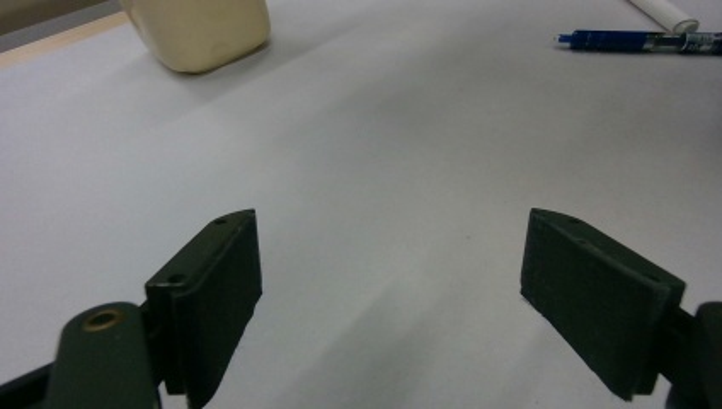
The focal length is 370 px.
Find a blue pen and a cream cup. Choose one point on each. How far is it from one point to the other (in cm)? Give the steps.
Blue pen: at (639, 38), depth ~ 24.8 cm
Cream cup: at (200, 28), depth ~ 23.8 cm
Gap in the image plane ~ 29.2 cm
Depth gap = 24.8 - 23.8 = 1.0 cm
Distance = sqrt(gap in the image plane**2 + depth gap**2) = sqrt(29.2**2 + 1.0**2) = 29.2 cm
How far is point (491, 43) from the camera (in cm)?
27.3
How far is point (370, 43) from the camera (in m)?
0.282
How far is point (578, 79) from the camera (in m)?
0.238
